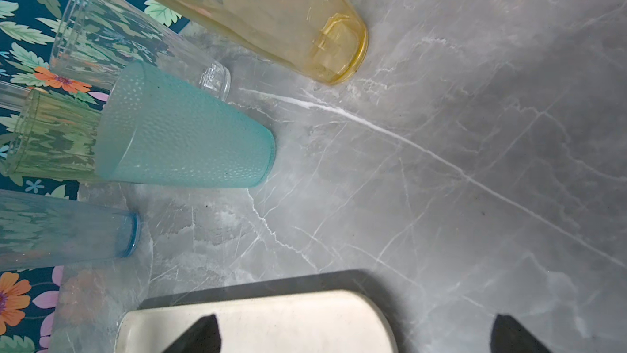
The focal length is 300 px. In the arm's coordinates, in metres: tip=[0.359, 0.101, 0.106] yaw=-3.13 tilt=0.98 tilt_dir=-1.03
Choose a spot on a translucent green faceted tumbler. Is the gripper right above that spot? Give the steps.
Translucent green faceted tumbler: at (172, 137)
Spot straight below the gripper: (449, 304)
Error right in the picture ≈ -0.141 m
Error up in the picture ≈ 0.096 m
Picture right, in the arm's axes = (cos(yaw), sin(yaw)) = (cos(-3.13), sin(-3.13)) = (-1.000, -0.012)
Picture up, in the arm's axes = (-sin(yaw), cos(yaw)) = (0.012, -1.000)
Move = error right * picture right + error up * picture up = -0.141 * (-1.000, -0.012) + 0.096 * (0.012, -1.000) = (0.142, -0.094) m
Goal = tip + move = (0.359, 0.101) + (0.142, -0.094) = (0.501, 0.007) m
Distance to move = sqrt(0.142^2 + (-0.094)^2) = 0.170 m
Lined up (within 0.02 m)? 0.170 >= 0.02, so no
